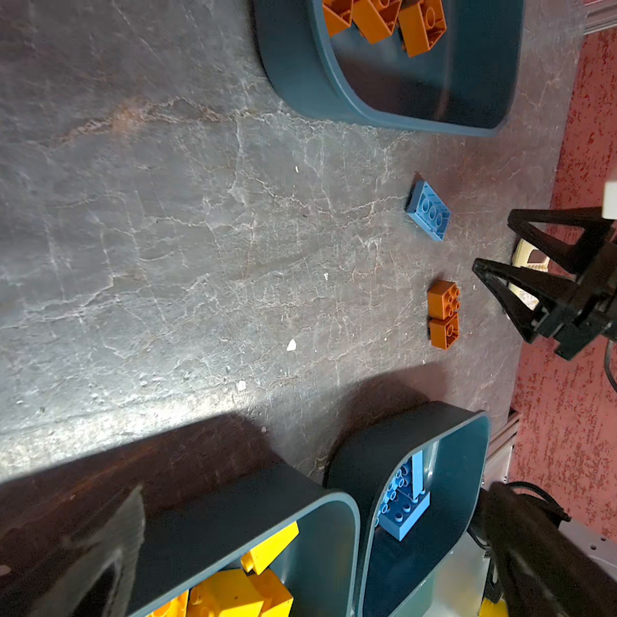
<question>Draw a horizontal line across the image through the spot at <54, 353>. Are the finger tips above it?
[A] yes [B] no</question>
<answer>B</answer>
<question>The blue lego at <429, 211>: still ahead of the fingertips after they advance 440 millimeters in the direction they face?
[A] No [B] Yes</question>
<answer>A</answer>
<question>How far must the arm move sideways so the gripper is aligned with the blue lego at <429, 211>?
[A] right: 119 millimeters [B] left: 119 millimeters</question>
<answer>A</answer>
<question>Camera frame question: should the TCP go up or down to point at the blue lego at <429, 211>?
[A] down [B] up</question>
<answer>B</answer>
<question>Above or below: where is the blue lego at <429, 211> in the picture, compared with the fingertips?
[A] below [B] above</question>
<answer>B</answer>
